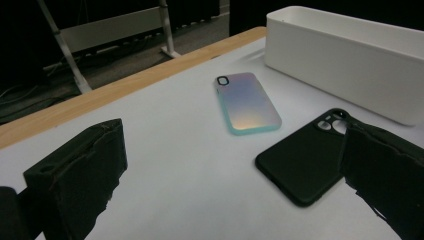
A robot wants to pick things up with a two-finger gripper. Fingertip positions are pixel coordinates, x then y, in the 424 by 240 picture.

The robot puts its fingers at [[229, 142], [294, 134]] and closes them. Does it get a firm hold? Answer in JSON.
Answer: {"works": false, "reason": "misses"}

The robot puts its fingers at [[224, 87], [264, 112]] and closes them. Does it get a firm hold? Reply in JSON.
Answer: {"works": false, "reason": "too_narrow"}

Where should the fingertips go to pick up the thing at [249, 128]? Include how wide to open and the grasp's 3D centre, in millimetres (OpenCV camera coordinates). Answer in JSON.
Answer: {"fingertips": [[217, 105], [269, 95]], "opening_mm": 89, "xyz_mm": [51, -32, 350]}

